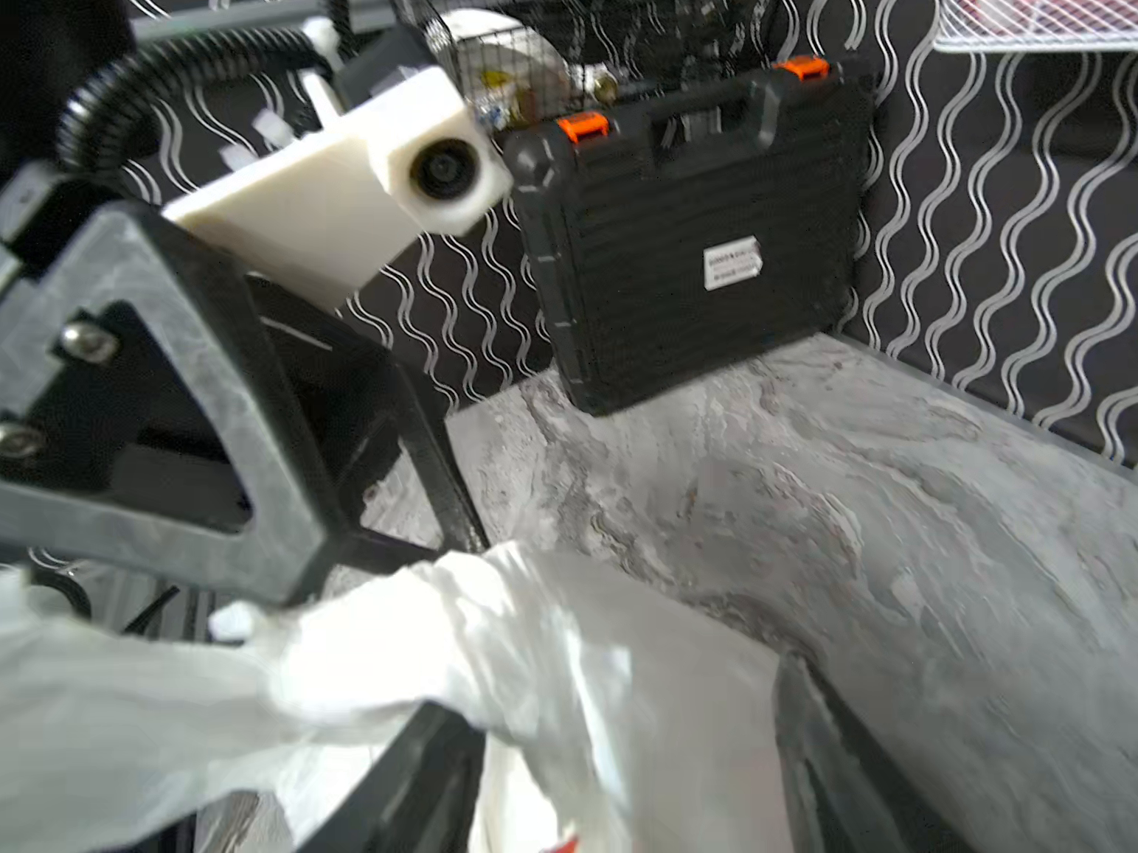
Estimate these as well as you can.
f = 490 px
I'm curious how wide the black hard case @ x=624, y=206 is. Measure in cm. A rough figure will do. 36 cm.
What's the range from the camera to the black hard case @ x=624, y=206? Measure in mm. 450 mm.
